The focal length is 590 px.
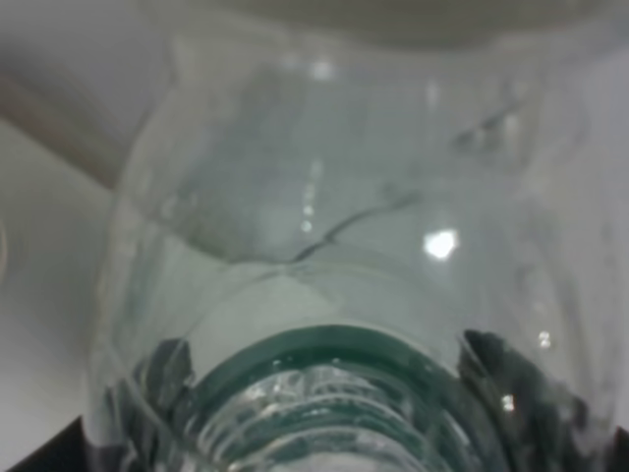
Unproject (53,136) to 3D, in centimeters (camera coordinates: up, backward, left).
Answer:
(6.1, -35.1, 15.2)

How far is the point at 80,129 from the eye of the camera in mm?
356

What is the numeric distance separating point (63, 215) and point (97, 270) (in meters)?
0.038

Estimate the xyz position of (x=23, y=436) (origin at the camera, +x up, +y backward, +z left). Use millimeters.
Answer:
(-91, -277, 134)

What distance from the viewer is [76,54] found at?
32.9cm

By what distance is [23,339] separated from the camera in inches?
11.63

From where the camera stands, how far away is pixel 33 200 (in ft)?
1.081

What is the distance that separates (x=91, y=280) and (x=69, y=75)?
118 millimetres

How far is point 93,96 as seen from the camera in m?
0.340

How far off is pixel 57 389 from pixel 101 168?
132 millimetres

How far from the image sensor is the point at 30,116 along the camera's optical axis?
35.1cm

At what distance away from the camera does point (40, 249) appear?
31.9 centimetres

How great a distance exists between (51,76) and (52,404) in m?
0.186

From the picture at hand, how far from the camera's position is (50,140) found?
1.147 ft

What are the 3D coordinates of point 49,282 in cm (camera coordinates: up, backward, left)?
(-2.3, -31.4, 13.8)

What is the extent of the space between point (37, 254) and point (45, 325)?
0.132 ft

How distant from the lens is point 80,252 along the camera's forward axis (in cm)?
32.7
